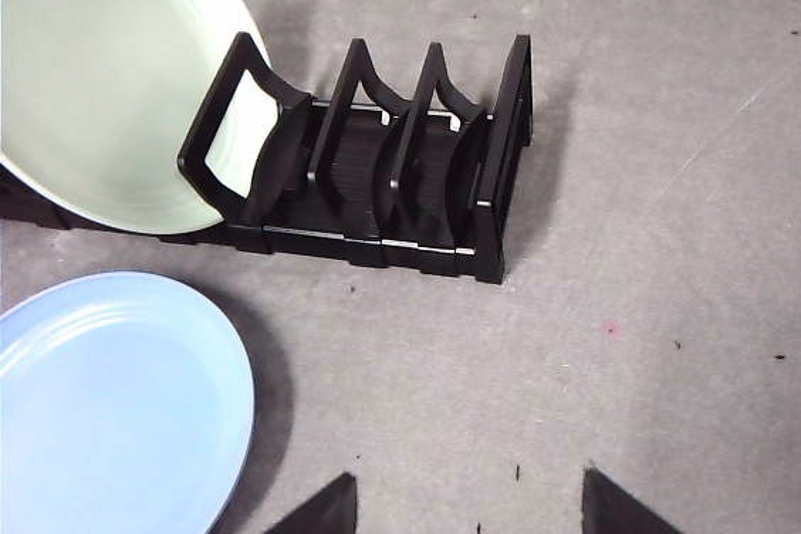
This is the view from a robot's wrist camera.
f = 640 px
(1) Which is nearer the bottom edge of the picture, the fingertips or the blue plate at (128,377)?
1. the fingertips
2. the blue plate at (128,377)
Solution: 1. the fingertips
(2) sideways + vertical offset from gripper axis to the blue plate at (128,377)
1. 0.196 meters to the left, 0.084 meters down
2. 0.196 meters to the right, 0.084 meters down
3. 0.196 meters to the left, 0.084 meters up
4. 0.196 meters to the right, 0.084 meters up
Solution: 1. 0.196 meters to the left, 0.084 meters down
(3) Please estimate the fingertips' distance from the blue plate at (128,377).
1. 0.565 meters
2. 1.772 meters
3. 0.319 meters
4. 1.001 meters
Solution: 3. 0.319 meters
